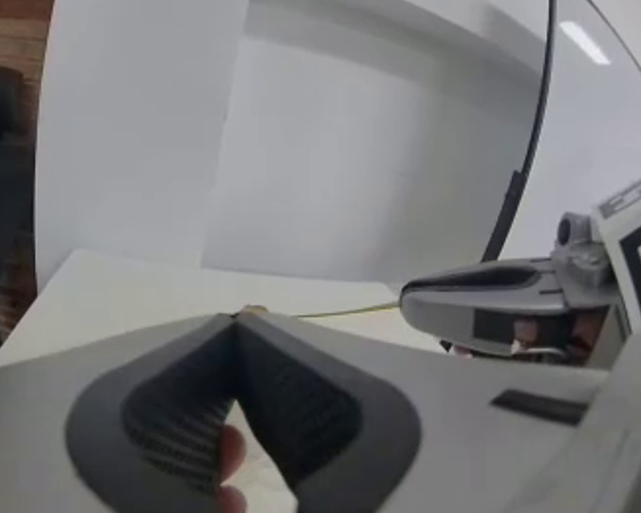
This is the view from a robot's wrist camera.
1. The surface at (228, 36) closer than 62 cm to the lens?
Yes
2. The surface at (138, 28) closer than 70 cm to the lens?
Yes
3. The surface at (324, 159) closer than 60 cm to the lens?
No
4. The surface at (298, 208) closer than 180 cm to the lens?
Yes
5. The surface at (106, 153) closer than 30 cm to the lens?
No
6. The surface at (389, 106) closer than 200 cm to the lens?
Yes
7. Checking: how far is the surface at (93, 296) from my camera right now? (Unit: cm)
Roughly 41.4 cm.
